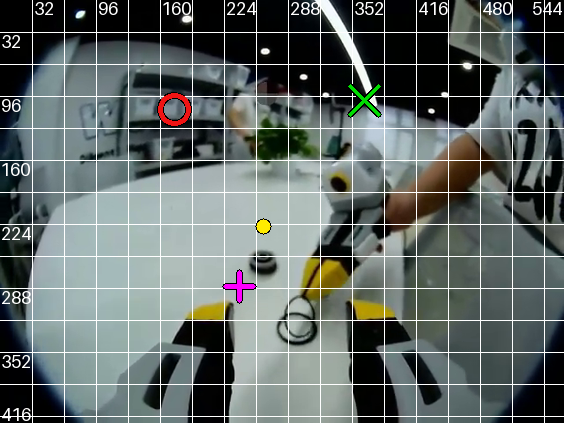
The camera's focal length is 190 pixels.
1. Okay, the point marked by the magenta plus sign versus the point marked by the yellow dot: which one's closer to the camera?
The point marked by the magenta plus sign.
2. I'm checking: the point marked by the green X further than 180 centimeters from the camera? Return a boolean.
True
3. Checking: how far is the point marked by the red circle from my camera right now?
164.5 centimeters.
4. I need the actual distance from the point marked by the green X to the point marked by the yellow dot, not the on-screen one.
569.3 centimeters.
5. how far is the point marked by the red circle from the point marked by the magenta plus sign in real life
232.3 centimeters.
